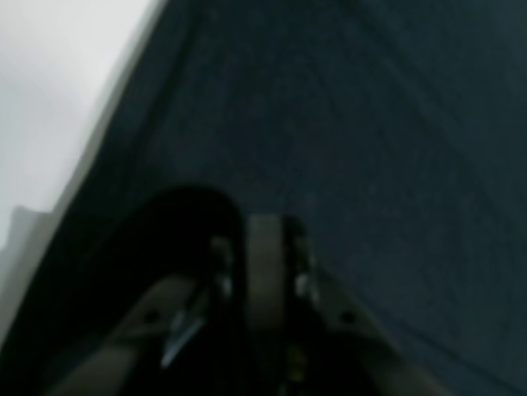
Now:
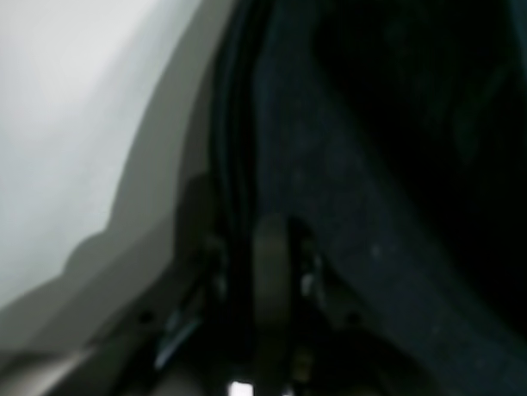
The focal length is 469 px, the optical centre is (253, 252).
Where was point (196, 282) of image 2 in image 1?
on the gripper
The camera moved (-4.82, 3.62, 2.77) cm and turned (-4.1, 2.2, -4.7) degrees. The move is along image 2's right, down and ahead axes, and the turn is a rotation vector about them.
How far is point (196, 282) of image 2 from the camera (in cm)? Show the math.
Same point in image 1: it moves with the camera, so can't triangulate
Depth by eye ≈ 9.3 cm
